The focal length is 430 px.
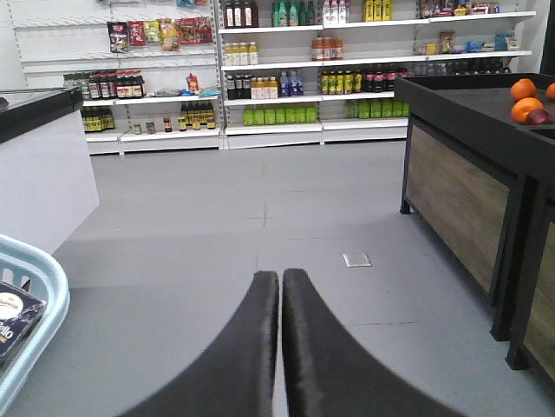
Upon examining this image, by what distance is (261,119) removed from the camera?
399.5 cm

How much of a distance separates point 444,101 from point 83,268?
5.719 feet

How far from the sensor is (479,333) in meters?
1.486

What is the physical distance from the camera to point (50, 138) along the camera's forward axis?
1513 millimetres

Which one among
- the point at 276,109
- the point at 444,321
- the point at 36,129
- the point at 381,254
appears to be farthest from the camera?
the point at 276,109

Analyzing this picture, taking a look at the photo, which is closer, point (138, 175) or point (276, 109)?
point (138, 175)

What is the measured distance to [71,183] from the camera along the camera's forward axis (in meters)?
1.661

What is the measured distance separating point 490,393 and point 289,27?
3150 mm

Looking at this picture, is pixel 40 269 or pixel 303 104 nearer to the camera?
pixel 40 269

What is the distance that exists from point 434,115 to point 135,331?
141.5 cm

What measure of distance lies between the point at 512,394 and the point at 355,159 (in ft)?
7.823

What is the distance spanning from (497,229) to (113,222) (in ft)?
6.602

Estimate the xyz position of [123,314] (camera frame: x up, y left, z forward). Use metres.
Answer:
(-0.472, 0.596, 1.694)

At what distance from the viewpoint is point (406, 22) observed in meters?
3.690

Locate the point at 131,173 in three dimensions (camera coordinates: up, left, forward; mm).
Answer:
(163, 1137, 3397)

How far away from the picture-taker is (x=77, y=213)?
1.704m

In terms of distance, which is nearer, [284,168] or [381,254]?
[381,254]

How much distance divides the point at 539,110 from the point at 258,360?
1.508 m

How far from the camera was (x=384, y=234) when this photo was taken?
2.222 meters

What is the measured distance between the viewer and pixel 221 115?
160.71 inches

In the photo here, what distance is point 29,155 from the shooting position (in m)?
1.372

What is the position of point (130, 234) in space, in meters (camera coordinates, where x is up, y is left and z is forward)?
(-0.222, 0.799, 2.373)

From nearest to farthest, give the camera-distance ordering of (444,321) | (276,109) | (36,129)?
(36,129) → (444,321) → (276,109)
